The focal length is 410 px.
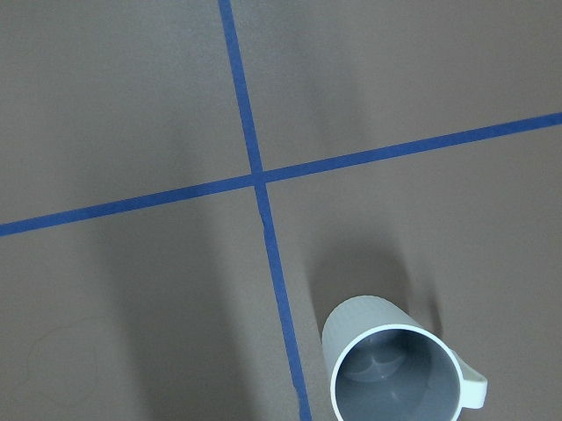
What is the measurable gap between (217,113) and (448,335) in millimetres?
279

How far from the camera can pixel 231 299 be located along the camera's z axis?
0.35 m

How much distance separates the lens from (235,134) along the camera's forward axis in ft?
1.15

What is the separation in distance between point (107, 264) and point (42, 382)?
0.12 meters

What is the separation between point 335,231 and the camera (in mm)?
353

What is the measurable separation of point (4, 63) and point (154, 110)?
0.446 ft

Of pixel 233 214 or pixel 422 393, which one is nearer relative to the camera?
pixel 422 393

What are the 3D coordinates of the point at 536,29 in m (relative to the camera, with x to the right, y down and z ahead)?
(0.219, -0.156, 0.349)

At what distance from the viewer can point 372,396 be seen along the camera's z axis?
33.6 centimetres

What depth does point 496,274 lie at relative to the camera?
35.3cm

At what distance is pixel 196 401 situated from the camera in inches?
14.02

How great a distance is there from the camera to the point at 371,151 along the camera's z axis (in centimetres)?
35.1

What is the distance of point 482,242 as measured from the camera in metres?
0.35

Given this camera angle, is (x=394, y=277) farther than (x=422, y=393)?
Yes

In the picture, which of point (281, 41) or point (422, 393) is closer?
point (422, 393)

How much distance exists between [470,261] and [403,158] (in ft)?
0.35

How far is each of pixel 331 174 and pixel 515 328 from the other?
210 millimetres

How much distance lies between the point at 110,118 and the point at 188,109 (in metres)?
0.07

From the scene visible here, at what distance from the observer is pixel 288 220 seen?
35.3 centimetres

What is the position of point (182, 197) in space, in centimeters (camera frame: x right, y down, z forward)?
(-8.7, -1.0, 35.2)

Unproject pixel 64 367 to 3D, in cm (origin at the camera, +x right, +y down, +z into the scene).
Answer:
(-19.1, 13.9, 35.6)
